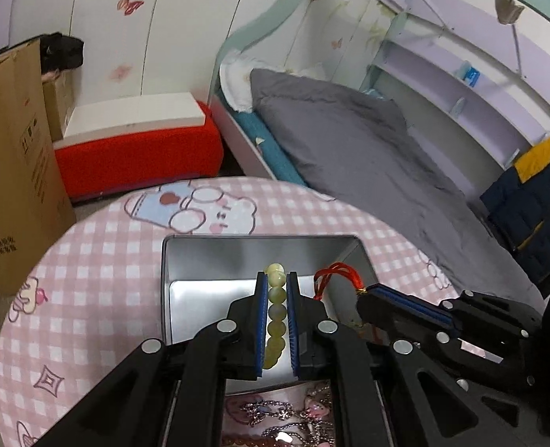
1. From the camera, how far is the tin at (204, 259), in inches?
6.4 inches.
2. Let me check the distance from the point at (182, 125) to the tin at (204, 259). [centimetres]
94.1 centimetres.
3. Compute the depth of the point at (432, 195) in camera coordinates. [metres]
0.874 metres.
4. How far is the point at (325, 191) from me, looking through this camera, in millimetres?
726 millimetres.
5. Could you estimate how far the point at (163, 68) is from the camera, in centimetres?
92.4 centimetres.
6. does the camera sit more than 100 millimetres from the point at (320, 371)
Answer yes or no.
No.
